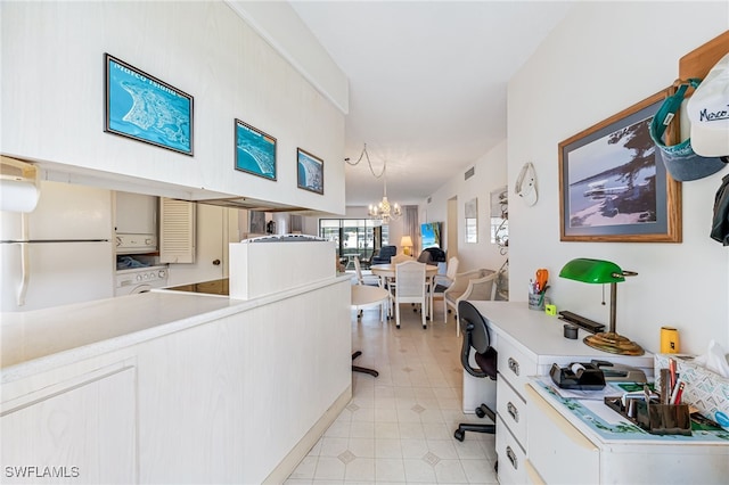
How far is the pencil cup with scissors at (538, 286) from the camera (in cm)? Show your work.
Opposite edges: (542, 268), (534, 309)
Actual span across the view ≈ 27.8 cm
Span in pixels = √((542 − 534)² + (309 − 268)²) = 42 px
Focal length ≈ 280 px
Depth = focal length × actual span ÷ span in pixels = 280 × 27.8 ÷ 42 = 185.3 cm
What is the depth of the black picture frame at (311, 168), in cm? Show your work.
Opposite edges: (297, 148), (323, 194)
Actual span across the view ≈ 36.0 cm
Span in pixels = √((323 − 297)² + (194 − 148)²) = 53 px
Depth = focal length × actual span ÷ span in pixels = 280 × 36.0 ÷ 53 = 190.2 cm
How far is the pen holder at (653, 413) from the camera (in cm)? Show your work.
Opposite edges: (604, 403), (690, 413)
Actual span across the view ≈ 23.6 cm
Span in pixels = √((690 − 604)² + (413 − 403)²) = 87 px
Depth = focal length × actual span ÷ span in pixels = 280 × 23.6 ÷ 87 = 76.0 cm
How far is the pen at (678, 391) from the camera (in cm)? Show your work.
Opposite edges: (680, 379), (673, 404)
Actual span across the view ≈ 7.8 cm
Span in pixels = √((680 − 673)² + (404 − 379)²) = 26 px
Depth = focal length × actual span ÷ span in pixels = 280 × 7.8 ÷ 26 = 84.0 cm
